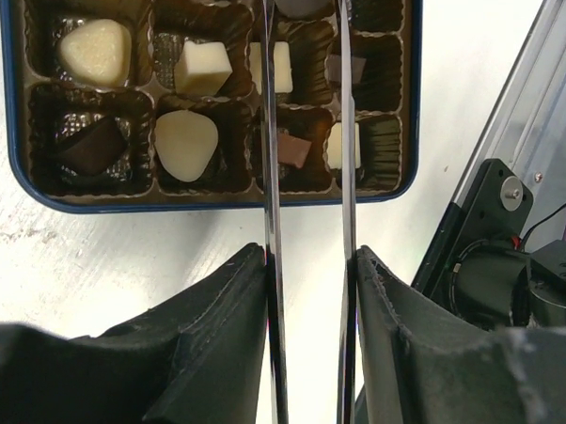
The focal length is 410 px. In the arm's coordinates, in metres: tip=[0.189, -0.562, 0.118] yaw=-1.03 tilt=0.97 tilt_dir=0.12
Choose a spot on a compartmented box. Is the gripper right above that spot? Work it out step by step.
Compartmented box: pixel (86, 162)
Where the gripper would land: (227, 229)
Offset right in the image ≈ -0.071 m
Offset up in the image ≈ 0.033 m
Image right, in the arm's axes = (cos(yaw), sin(yaw)) = (cos(-1.03), sin(-1.03)) = (0.515, -0.857)
Image up, in the arm's axes = (-sin(yaw), cos(yaw)) = (0.857, 0.515)
Move = offset right × image right + offset up × image up = -0.071 × (0.515, -0.857) + 0.033 × (0.857, 0.515) = (-0.008, 0.078) m
Goal = tip + move = (0.189, -0.562) + (-0.008, 0.078) = (0.181, -0.484) m
Distance to move = √((-0.008)² + 0.078²) = 0.078 m
Lined up (within 0.02 m)? 0.078 ≥ 0.02, so no
